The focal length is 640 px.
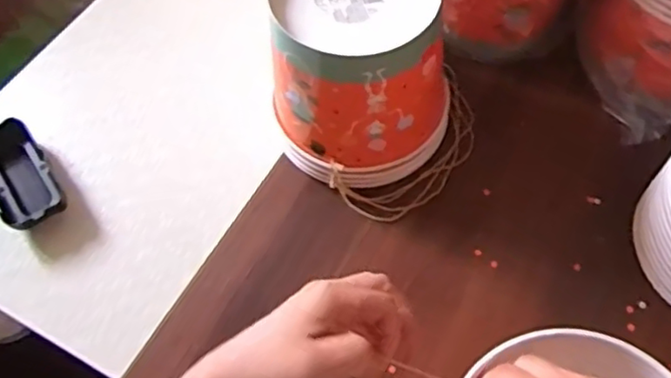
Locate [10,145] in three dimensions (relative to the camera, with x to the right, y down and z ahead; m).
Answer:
(-0.293, -0.042, 0.617)

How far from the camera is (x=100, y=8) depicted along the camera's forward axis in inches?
28.23

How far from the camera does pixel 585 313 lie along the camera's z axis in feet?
1.669

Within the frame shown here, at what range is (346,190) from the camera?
22.46 inches

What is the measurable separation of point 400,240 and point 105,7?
42.3 centimetres

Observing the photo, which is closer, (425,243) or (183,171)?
(425,243)

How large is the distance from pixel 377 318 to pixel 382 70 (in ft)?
0.608

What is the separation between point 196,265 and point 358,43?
0.776 feet

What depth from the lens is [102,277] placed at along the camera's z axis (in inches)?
22.40

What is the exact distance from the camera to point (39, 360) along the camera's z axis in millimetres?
1318

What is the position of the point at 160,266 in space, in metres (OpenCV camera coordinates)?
(-0.144, 0.063, 0.564)

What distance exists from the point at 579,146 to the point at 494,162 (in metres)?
0.079

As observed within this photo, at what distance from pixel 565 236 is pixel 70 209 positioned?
43.2cm

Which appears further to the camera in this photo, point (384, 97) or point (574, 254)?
point (574, 254)

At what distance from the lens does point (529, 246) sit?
0.542 meters

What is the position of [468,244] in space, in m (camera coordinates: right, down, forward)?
(0.117, 0.047, 0.552)

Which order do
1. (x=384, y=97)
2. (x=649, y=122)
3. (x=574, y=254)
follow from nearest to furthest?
1. (x=384, y=97)
2. (x=574, y=254)
3. (x=649, y=122)

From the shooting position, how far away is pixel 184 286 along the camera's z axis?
0.555 m

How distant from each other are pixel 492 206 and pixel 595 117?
135 mm

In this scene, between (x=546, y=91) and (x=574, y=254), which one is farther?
(x=546, y=91)

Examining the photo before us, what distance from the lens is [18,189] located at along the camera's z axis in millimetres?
605

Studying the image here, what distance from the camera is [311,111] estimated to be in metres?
0.510

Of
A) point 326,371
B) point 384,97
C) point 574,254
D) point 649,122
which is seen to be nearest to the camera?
point 326,371
